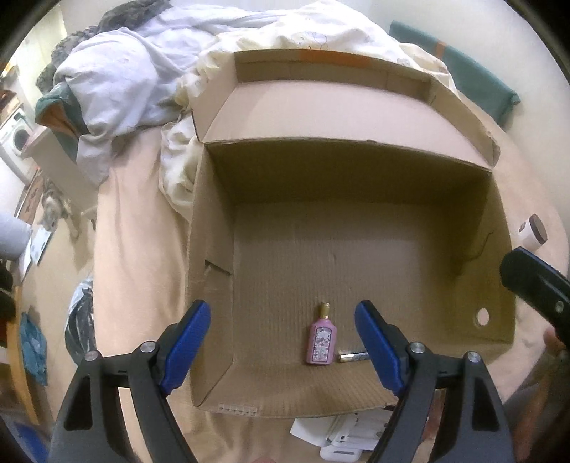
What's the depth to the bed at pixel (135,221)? roughly 25.8 centimetres
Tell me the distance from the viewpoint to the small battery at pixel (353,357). roughly 19.3 centimetres
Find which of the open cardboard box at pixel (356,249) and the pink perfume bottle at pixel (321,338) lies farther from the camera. the open cardboard box
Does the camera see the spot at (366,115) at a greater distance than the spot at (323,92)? no
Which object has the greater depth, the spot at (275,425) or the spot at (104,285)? the spot at (104,285)
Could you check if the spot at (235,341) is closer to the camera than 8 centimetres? no
